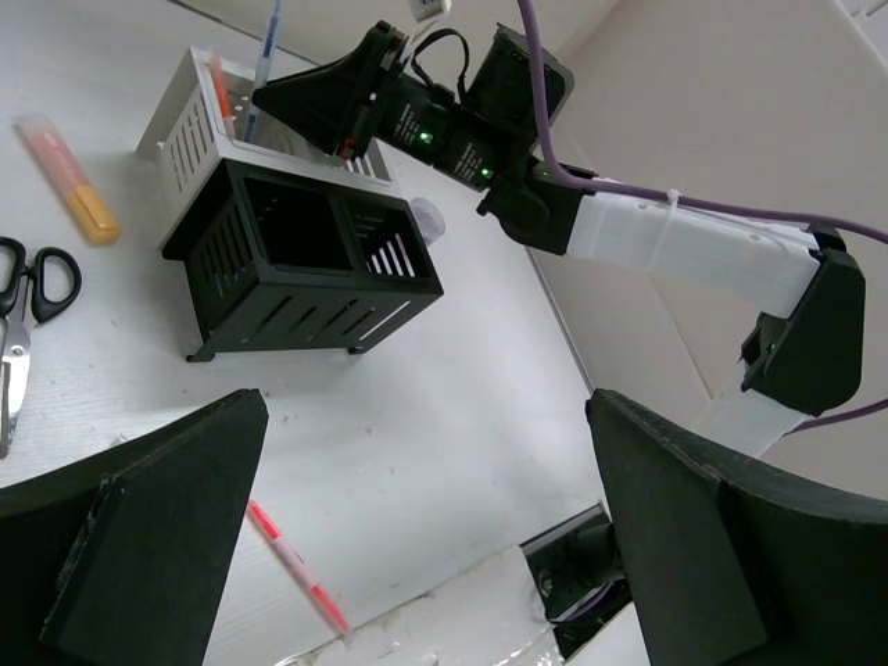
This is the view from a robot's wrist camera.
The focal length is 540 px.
**Would the orange pen at (x=97, y=222) be left of centre in a horizontally flipped copy of this image?**
no

**If the red-orange pen at (x=269, y=530) were packed so it is in the same image column as the scissors, would that mean pushing it right?**
no

**For someone behind the camera facing the same way, is the scissors on their left-hand side?**
yes

**With x increasing to the right across the image, is the x-coordinate of the orange pen at (x=97, y=222) greater than that of the red-orange pen at (x=269, y=530)?**
no

